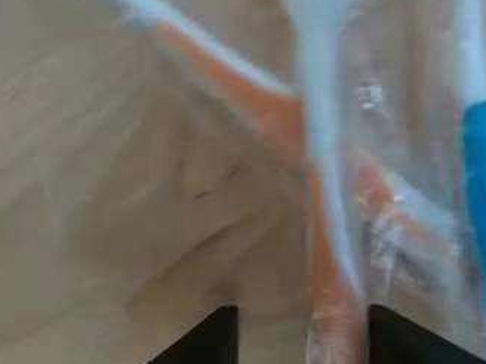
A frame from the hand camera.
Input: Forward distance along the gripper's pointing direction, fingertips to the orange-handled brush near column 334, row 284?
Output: 0.008 metres from the fingertips.
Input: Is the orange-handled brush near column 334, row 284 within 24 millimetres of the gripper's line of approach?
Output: Yes
